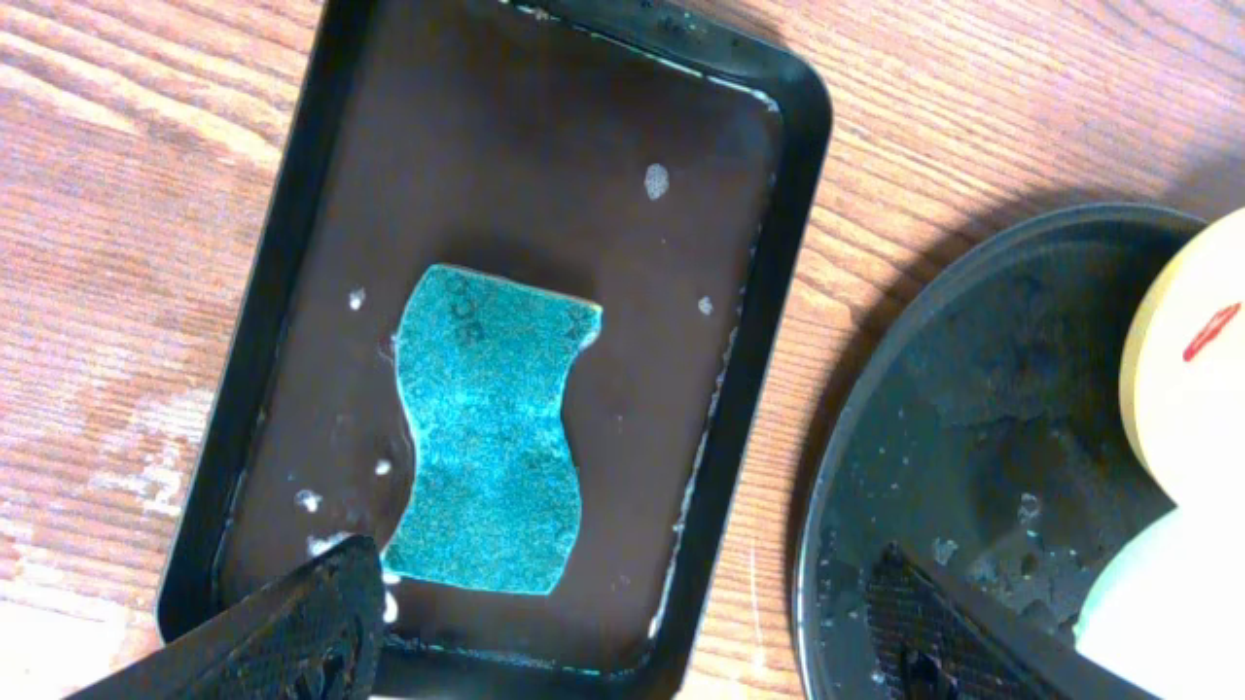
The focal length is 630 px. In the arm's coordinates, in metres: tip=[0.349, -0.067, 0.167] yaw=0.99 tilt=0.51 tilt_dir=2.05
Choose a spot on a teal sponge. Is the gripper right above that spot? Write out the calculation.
Teal sponge: at (489, 428)
Going straight down, the gripper lands at: (513, 425)
Error right in the picture ≈ -0.010 m
Error up in the picture ≈ -0.002 m
Picture right, in the arm's axes = (cos(yaw), sin(yaw)) = (cos(0.99), sin(0.99)) = (0.549, 0.836)
Picture up, in the arm's axes = (-sin(yaw), cos(yaw)) = (-0.836, 0.549)
Move = error right × picture right + error up × picture up = -0.010 × (0.549, 0.836) + (-0.002) × (-0.836, 0.549) = (-0.004, -0.009) m
New position = tip + move = (0.349, -0.067) + (-0.004, -0.009) = (0.345, -0.076) m
Distance to move = √((-0.004)² + (-0.009)²) = 0.010 m
Lined up (within 0.02 m)? 0.010 < 0.02, so yes
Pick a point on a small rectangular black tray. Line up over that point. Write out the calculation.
Small rectangular black tray: at (586, 117)
Going straight down, the gripper lands at: (513, 425)
Error right in the picture ≈ 0.028 m
Error up in the picture ≈ 0.127 m
Picture right, in the arm's axes = (cos(yaw), sin(yaw)) = (cos(0.99), sin(0.99)) = (0.549, 0.836)
Picture up, in the arm's axes = (-sin(yaw), cos(yaw)) = (-0.836, 0.549)
Move = error right × picture right + error up × picture up = 0.028 × (0.549, 0.836) + 0.127 × (-0.836, 0.549) = (-0.091, 0.093) m
New position = tip + move = (0.349, -0.067) + (-0.091, 0.093) = (0.258, 0.026) m
Distance to move = √((-0.091)² + 0.093²) = 0.130 m
Already lined up (within 0.02 m)? 0.130 ≥ 0.02, so no
